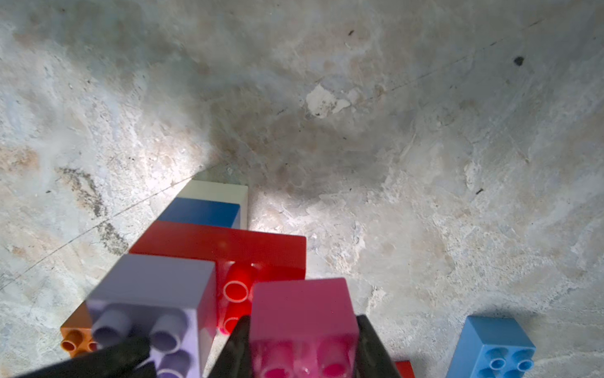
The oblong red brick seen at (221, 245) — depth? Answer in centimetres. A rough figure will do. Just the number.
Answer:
11
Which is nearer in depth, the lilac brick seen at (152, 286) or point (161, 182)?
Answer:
lilac brick seen at (152, 286)
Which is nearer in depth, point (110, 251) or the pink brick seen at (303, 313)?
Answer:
pink brick seen at (303, 313)
